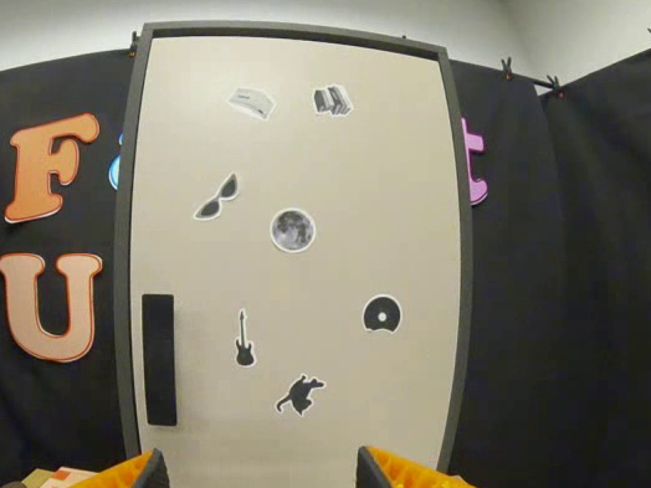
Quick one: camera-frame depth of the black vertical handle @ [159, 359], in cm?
The estimated depth of the black vertical handle @ [159, 359] from the camera is 30.2cm.
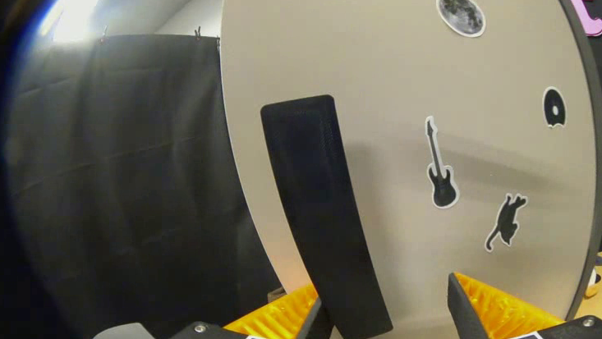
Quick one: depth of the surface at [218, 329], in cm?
The estimated depth of the surface at [218, 329] from the camera is 8.4cm.
